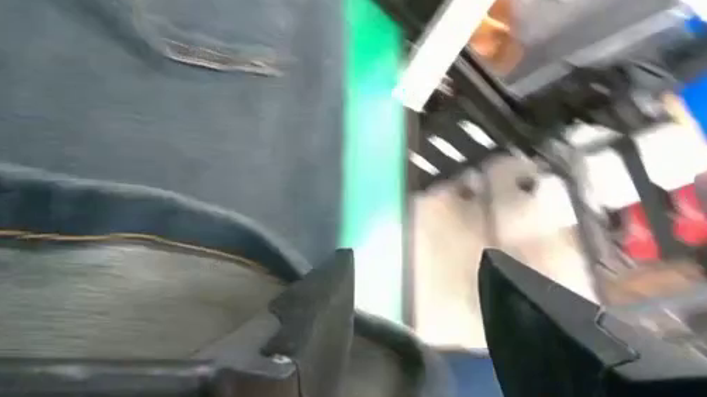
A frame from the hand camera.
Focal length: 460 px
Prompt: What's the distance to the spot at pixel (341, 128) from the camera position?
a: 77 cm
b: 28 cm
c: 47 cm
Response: b

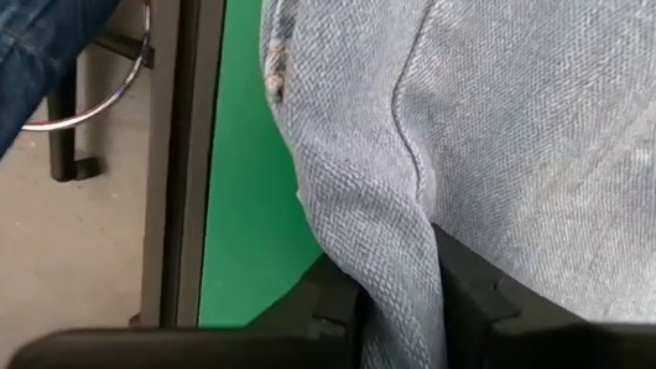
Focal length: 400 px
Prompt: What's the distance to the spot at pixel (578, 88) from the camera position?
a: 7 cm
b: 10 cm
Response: b

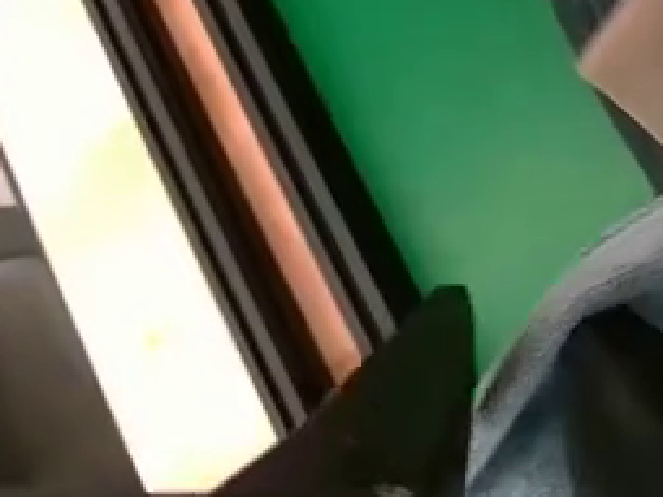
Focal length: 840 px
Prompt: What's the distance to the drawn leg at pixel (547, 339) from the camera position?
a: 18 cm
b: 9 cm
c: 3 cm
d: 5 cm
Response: b

